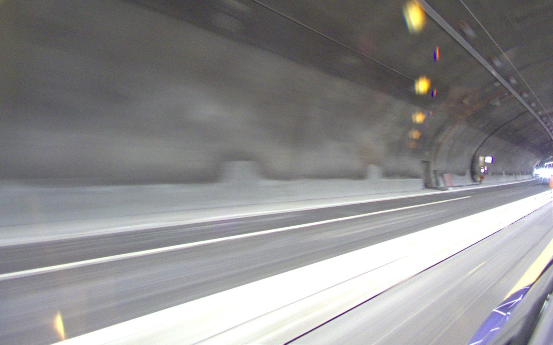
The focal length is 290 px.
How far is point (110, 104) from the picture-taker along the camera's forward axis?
8041 mm

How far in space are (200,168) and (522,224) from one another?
9.98 meters

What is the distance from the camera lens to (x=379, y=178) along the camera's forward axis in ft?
58.3

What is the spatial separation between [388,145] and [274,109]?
10033mm

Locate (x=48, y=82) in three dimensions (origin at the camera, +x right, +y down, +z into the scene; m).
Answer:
(-5.54, -2.07, 7.06)

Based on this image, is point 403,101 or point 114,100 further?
point 403,101

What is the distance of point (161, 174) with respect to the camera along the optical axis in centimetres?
914

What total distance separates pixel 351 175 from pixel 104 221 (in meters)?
12.2

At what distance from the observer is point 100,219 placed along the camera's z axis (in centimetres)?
757

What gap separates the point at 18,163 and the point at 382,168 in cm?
1732

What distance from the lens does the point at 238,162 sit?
36.3 feet

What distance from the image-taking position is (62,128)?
7489 millimetres

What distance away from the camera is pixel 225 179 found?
419 inches

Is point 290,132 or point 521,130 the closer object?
point 290,132

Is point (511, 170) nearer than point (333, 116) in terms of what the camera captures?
No

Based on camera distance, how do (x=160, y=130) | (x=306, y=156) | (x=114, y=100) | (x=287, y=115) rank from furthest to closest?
(x=306, y=156) > (x=287, y=115) > (x=160, y=130) > (x=114, y=100)

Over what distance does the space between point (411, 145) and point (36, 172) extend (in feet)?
67.7

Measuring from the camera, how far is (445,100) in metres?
18.8

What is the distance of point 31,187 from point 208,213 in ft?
14.6

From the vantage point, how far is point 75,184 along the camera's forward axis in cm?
764

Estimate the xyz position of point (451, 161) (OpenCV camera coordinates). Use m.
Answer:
(16.42, -0.72, 26.34)

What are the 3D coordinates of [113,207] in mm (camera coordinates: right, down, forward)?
(-4502, 1038, 8103)

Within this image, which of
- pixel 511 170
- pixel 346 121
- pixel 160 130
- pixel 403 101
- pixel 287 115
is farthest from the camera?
pixel 511 170
